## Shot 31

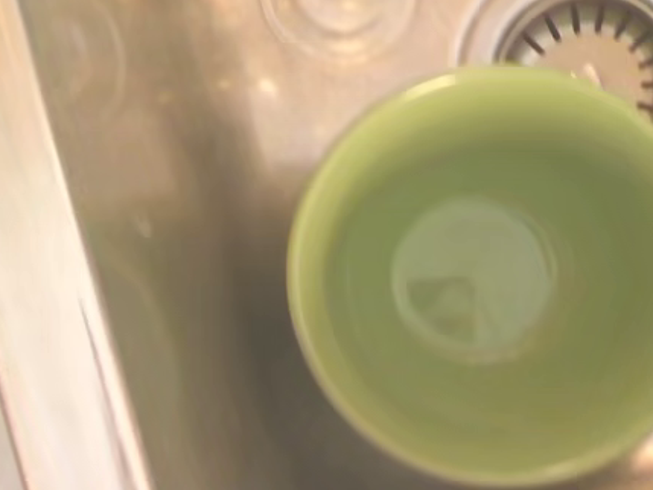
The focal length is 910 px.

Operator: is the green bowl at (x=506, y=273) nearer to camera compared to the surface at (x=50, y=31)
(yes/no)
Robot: No.
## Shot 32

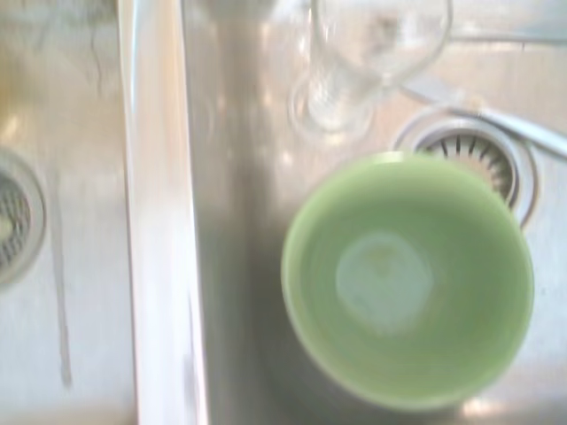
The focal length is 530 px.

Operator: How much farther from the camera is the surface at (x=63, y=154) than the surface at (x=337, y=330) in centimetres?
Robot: I'd say 6.1 cm.
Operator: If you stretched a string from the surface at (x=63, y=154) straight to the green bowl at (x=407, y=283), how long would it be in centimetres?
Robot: Looks like 29.1 cm.
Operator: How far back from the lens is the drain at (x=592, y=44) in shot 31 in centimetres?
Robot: It's 41.1 cm away.
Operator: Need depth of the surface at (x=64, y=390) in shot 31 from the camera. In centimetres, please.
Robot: It's about 22.5 cm away.
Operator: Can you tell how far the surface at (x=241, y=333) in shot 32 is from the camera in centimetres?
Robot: Close to 31.9 cm.
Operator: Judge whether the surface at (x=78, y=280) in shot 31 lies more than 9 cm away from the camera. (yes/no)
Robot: Yes.
